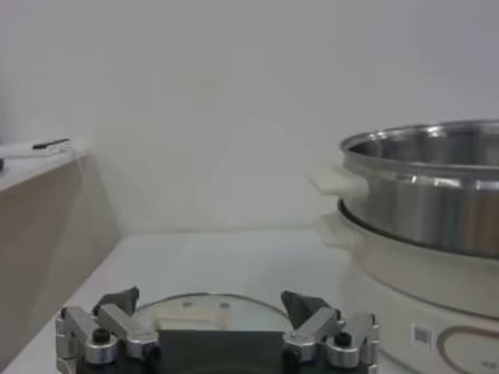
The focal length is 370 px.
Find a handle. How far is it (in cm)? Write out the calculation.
Pixel: (335, 180)
Endpoints: (307, 177), (367, 183)
Span in the image = √((367 − 307)² + (183 − 177)²) = 60 px
Real span ≈ 6.4 cm
Depth = focal length × real span / span in the image = 370 × 6.4 / 60 = 39.5 cm
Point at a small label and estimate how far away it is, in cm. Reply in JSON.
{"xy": [422, 333], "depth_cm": 35.1}
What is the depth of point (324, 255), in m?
0.640
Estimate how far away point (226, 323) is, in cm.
50.2
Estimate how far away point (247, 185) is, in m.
0.772
